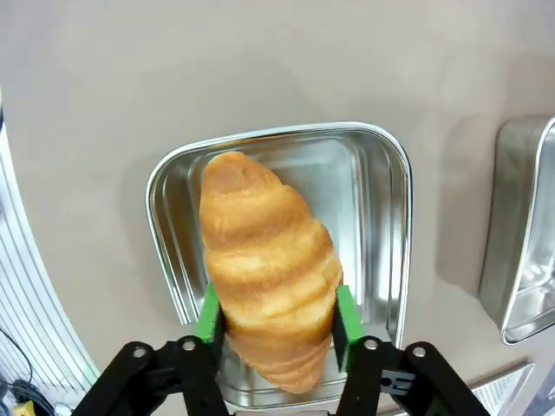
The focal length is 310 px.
Input: Which is nearer to the camera, would you say: the steel container @ column 381, row 217 or the croissant @ column 264, row 259?
A) the croissant
B) the steel container
Output: A
Input: Which is nearer to the camera, would you say: the spot at column 369, row 337 or the spot at column 286, row 54?
A) the spot at column 369, row 337
B) the spot at column 286, row 54
Output: A
Input: Which is nearer to the camera, would you say: the spot at column 12, row 213 or the spot at column 192, row 350?
A) the spot at column 192, row 350
B) the spot at column 12, row 213
Output: A
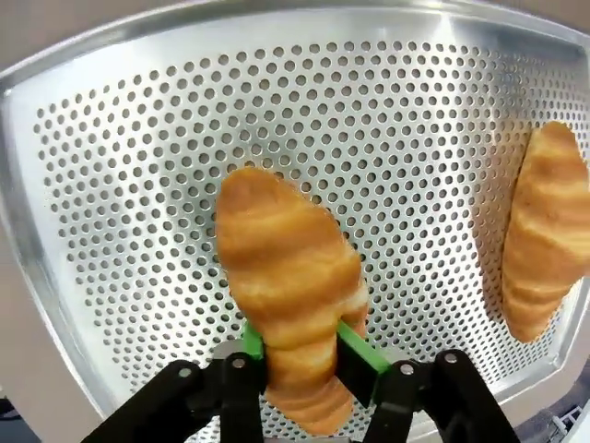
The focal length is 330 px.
Input: Which is nearer to the camera, would you say: the spot at column 177, row 27 or the tray @ column 424, row 231?
A) the tray @ column 424, row 231
B) the spot at column 177, row 27
Output: B
Input: Which is nearer to the camera, would you say: the spot at column 142, row 288 or the spot at column 49, row 99?
A) the spot at column 142, row 288
B) the spot at column 49, row 99
Output: B
Input: Which is nearer to the camera, would you say: the spot at column 424, row 377 or the spot at column 368, row 268?
A) the spot at column 368, row 268
B) the spot at column 424, row 377
Output: B
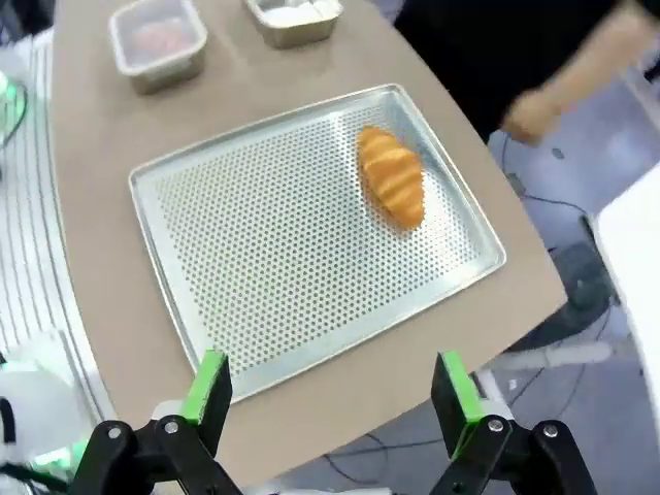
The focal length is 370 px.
Input: Which is nearer to the camera, would you say: the spot at column 621, row 461 or the lidded container @ column 158, row 39?
A) the lidded container @ column 158, row 39
B) the spot at column 621, row 461
Output: A
Input: Which is nearer to the camera, would you say: the spot at column 207, row 318 or the spot at column 338, row 170?
A) the spot at column 338, row 170
B) the spot at column 207, row 318
Output: B
